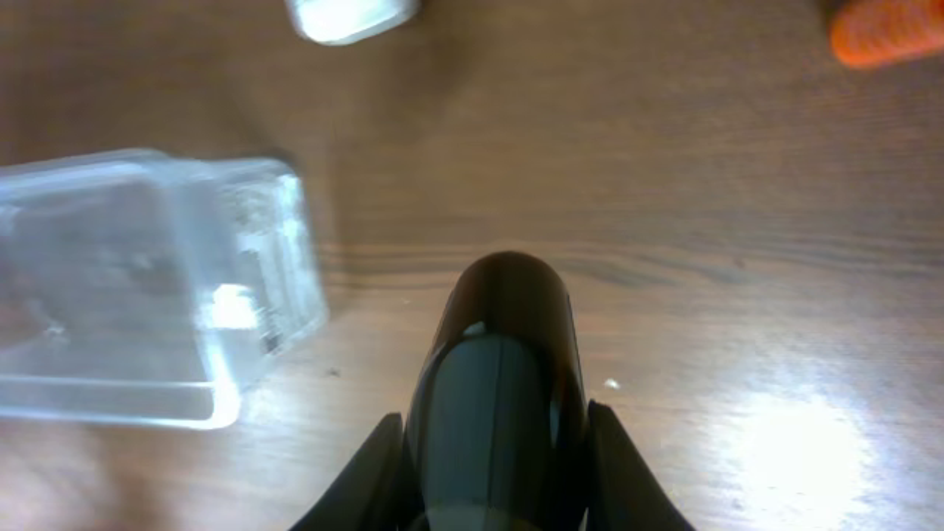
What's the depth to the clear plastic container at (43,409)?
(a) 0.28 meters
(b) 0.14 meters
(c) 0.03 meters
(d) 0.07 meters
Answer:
(a)
